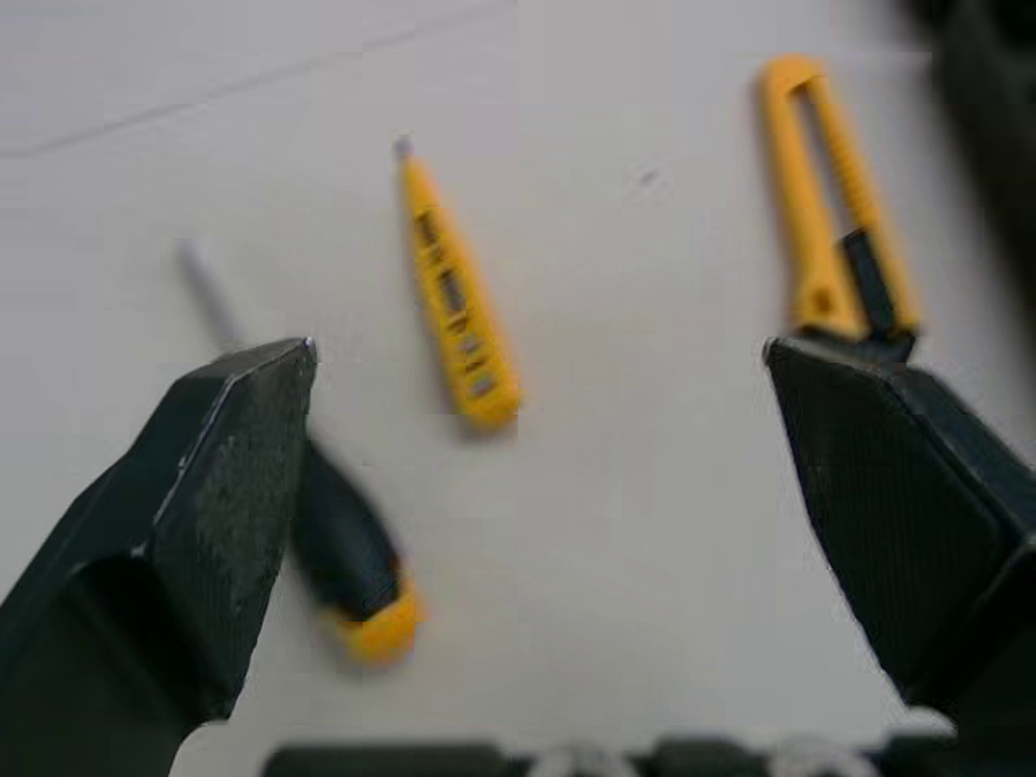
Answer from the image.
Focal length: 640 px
Question: How about the flat-lying yellow tester pen at pixel (476,363), does it exceed 3 cm across? True or false?
Answer: false

Question: Pick the farther one: the screwdriver at pixel (347,554) or the flat-lying yellow tester pen at pixel (476,363).
Answer: the flat-lying yellow tester pen

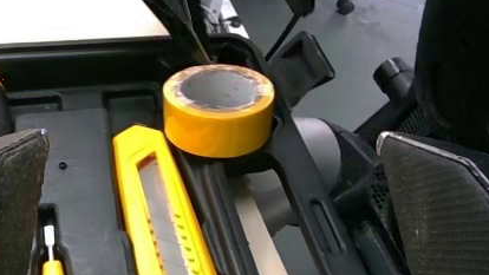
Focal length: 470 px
Question: How about the tape roll at pixel (219,104), does it exceed 3 cm across? True or false?
Answer: true

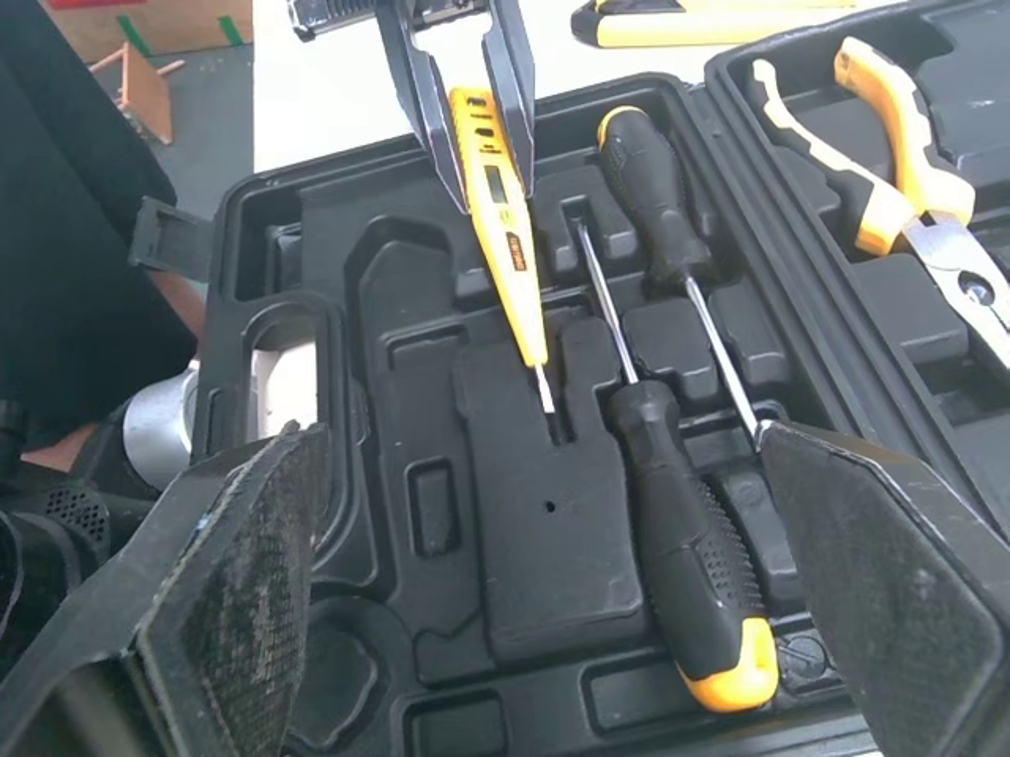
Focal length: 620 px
Question: How about the yellow tester screwdriver at pixel (496,197), does it exceed 3 cm across? True or false?
Answer: false

